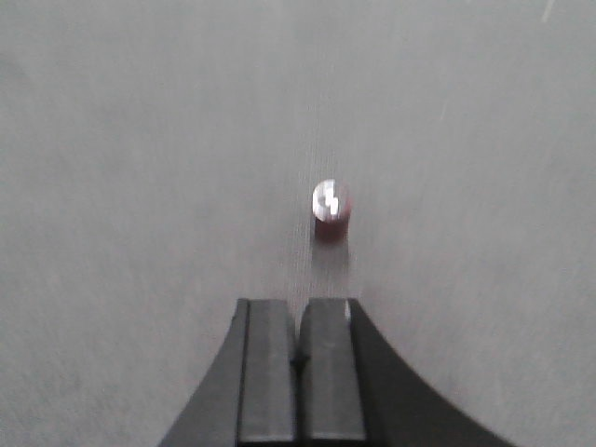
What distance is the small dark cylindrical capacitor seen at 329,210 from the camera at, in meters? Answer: Roughly 0.356 meters from the viewpoint.
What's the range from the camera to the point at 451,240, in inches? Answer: Roughly 15.1 inches from the viewpoint.
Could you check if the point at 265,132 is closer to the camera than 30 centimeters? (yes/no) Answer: no
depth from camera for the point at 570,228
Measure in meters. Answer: About 0.389 meters from the camera.
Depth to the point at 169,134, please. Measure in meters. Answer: About 0.460 meters from the camera.
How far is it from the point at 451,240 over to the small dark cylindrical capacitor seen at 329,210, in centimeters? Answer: Best guess: 10.9 centimeters.
